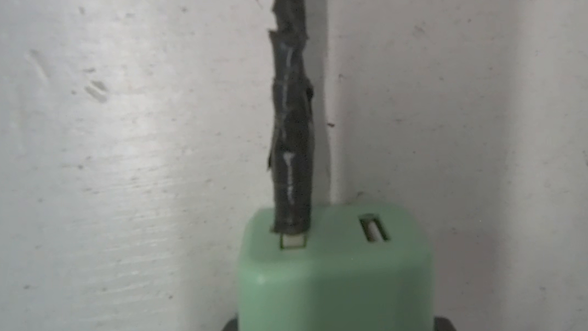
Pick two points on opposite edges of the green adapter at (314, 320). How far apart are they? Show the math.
Actual span ≈ 3.6 cm
Edges: (238, 320), (433, 320)
Apparent span = 433 - 238 = 195 px
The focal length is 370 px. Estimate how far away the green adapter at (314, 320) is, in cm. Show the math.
Distance from the camera = focal length · actual span / apparent span = 370 · 3.6 / 195 = 6.8 cm
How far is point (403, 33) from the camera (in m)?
0.086
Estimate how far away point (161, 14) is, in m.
0.075
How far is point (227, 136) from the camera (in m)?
0.084
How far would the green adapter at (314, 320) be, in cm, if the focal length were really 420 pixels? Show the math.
Distance from the camera = focal length · actual span / apparent span = 420 · 3.6 / 195 = 7.8 cm
